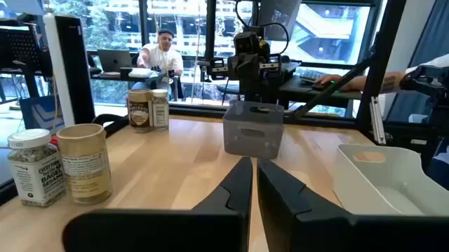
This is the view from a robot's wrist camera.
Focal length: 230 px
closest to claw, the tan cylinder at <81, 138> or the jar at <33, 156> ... tan cylinder
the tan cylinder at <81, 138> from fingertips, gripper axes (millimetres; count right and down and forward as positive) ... (-205, 61, 182)
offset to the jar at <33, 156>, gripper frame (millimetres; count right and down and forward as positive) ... (-274, 85, 177)
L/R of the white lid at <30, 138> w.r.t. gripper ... left
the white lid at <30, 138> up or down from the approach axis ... down
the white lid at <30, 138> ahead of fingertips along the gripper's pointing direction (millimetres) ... 178
